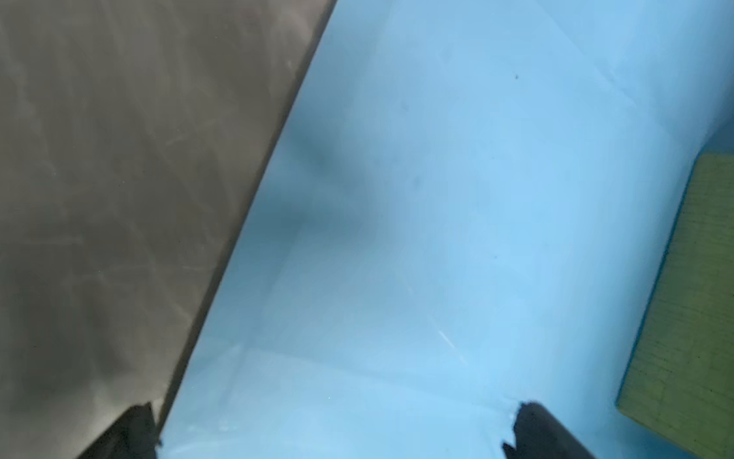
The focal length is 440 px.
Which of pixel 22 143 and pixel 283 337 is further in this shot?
pixel 283 337

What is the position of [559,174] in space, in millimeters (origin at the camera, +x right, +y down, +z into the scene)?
(76, -21, 178)

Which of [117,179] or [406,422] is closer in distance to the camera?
[117,179]

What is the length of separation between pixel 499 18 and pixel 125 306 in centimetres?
14.3

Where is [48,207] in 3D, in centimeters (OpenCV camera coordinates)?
(-7.2, -0.5, 9.5)

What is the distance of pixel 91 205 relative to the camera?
99mm

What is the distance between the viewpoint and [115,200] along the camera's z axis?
10.1 cm

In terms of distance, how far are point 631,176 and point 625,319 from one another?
64mm

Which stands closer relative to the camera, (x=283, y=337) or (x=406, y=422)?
(x=283, y=337)

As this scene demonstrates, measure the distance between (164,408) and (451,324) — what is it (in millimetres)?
95

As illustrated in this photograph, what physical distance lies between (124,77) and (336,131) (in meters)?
0.057

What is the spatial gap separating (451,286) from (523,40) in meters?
0.087

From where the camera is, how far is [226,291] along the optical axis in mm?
119

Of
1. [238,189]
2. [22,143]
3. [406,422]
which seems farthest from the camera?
[406,422]

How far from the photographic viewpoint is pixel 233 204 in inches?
4.57

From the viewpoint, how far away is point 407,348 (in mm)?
155

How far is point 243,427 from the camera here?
12.9 centimetres

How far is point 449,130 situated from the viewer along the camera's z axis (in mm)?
147

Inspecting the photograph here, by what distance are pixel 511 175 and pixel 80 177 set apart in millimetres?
138

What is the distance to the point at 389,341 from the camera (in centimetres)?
15.0

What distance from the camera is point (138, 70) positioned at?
9.8 centimetres

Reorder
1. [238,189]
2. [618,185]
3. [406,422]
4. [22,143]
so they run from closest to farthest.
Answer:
[22,143]
[238,189]
[406,422]
[618,185]

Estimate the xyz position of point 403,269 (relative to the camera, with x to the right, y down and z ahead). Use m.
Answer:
(0.011, 0.012, 0.148)
